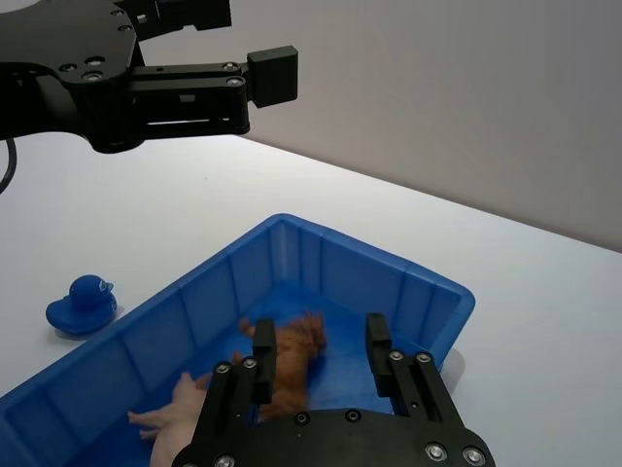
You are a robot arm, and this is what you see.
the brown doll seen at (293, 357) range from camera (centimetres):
26.6
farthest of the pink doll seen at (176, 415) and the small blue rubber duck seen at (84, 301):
small blue rubber duck
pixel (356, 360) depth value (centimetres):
30.0
